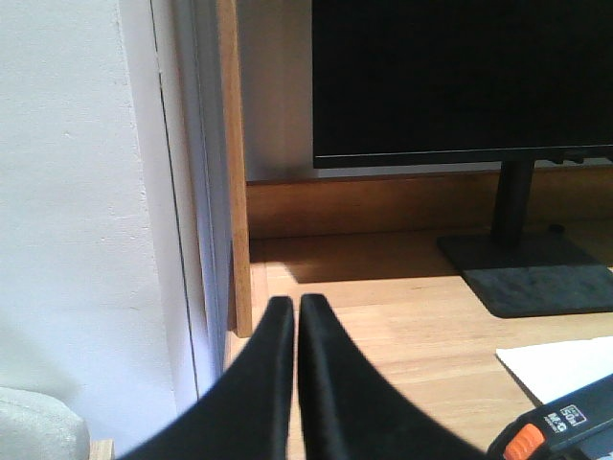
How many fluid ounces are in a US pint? 16 fluid ounces
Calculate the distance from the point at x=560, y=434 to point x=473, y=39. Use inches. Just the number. 12.8
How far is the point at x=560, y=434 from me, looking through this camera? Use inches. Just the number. 11.5
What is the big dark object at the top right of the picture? A computer monitor
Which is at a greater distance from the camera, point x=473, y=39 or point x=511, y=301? point x=511, y=301
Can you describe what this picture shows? A black monitor on a stand sits on a wooden desk beside a pale wall, with a white sheet and a black and orange object at the lower right and a dark, blurry gripper in the foreground.
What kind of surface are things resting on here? A light wooden desk
